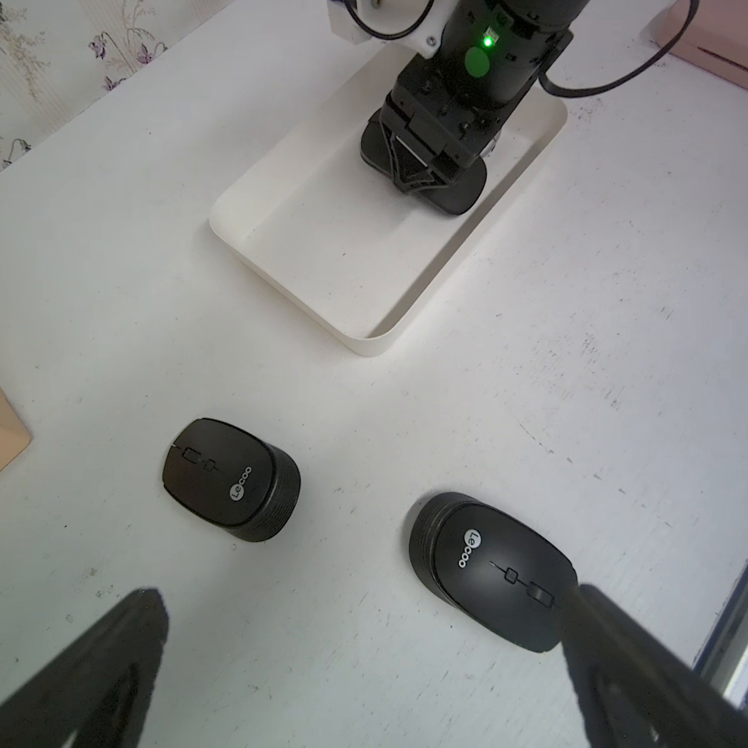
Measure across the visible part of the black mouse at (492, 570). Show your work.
Physical size ≈ 5.6 cm
Opposite edges: (466, 612), (523, 524)
Apparent size = sqrt((523 - 466)^2 + (612 - 524)^2) = 105 px
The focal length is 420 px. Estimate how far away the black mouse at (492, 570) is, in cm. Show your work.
Distance from the camera = focal length * physical size / apparent size = 420 * 5.6 / 105 = 22.4 cm
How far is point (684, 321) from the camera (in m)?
0.308
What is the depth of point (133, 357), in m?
0.343
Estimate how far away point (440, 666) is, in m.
0.245
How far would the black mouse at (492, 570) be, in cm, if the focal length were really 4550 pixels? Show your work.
Distance from the camera = focal length * physical size / apparent size = 4550 * 5.6 / 105 = 242.7 cm
